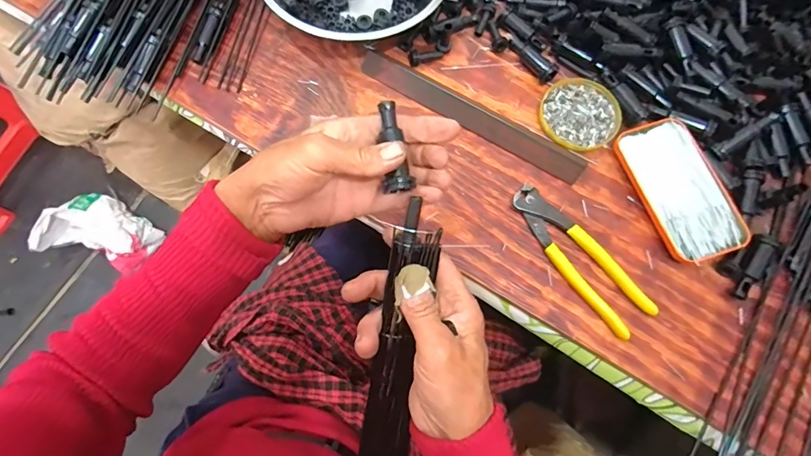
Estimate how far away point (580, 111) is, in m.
0.463
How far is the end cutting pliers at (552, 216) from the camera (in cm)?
42.0
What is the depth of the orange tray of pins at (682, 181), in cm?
43.0
